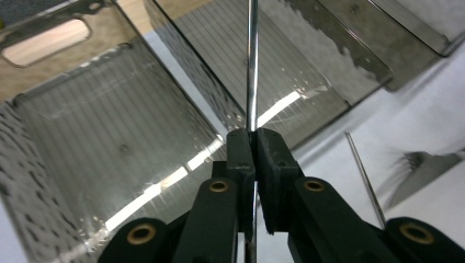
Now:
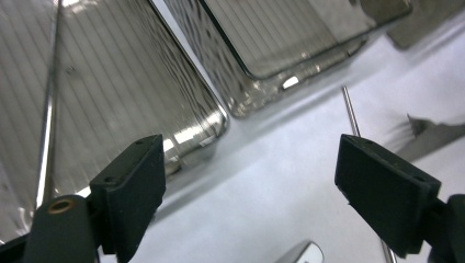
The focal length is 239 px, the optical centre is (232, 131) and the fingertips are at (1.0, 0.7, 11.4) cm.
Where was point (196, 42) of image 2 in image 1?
[221, 112]
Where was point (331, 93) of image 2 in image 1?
[337, 139]
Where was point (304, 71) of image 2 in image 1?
[315, 126]
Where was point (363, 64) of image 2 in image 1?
[361, 109]
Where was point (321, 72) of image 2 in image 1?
[328, 124]
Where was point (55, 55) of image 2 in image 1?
[108, 134]
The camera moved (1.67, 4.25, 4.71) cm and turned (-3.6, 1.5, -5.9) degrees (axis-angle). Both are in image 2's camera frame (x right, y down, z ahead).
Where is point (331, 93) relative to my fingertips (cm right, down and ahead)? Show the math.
Match in image 1: (337, 139)
Lens distortion: small
Corrected for the turn = (337, 139) rotated by (3.6, -1.5, 5.9) degrees = (329, 134)
Shift in y = 134 - 93 = 41 px
Pixels from centre = 134 - 131 = 3 px
Depth = (focal length * move down - pixels from centre * move ahead) / shift = (239 * 4.25 - 3 * 4.71) / 41 = (1015.75 - 14.13) / 41 = 1001.62 / 41 = 24.4 cm
Right of the camera = (x - centre x) * depth / focal length = (331 - 232) * 24.4 / 239 = 10.1 cm
Down from the camera = (y - centre y) * depth / focal length = (93 - 131) * 24.4 / 239 = -3.9 cm
From the fingertips = (right, down, depth) - fingertips = (10.1, -3.9, 24.4) - (1.0, 0.7, 11.4) = (9.1, -4.6, 13.0) cm
Between the fingers? no
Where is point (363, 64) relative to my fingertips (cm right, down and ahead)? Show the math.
Match in image 1: (361, 109)
Lens distortion: small
Corrected for the turn = (361, 109) rotated by (3.6, -1.5, 5.9) degrees = (356, 107)
Shift in y = 107 - 64 = 43 px
Pixels from centre = 107 - 131 = -24 px
Depth = (focal length * move down - pixels from centre * move ahead) / shift = (239 * 4.25 - (-24) * 4.71) / 43 = (1015.75 - (-113.04)) / 43 = 1128.79 / 43 = 26.3 cm
Right of the camera ≈ 14.6 cm
Down from the camera ≈ -7.5 cm
From the fingertips = (right, down, depth) - fingertips = (14.6, -7.5, 26.3) - (1.0, 0.7, 11.4) = (13.6, -8.2, 14.9) cm
Between the fingers? no
